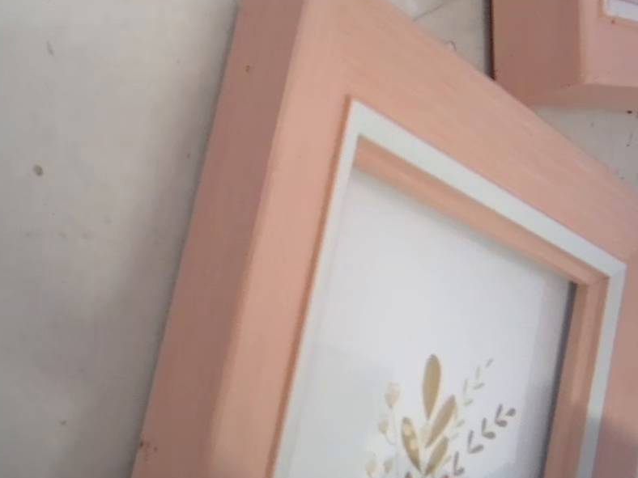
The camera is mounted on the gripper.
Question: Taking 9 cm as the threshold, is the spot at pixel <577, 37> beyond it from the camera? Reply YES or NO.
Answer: YES

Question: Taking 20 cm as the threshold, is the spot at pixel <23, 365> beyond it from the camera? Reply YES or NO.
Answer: NO

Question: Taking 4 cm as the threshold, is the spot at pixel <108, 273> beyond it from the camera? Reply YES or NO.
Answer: YES

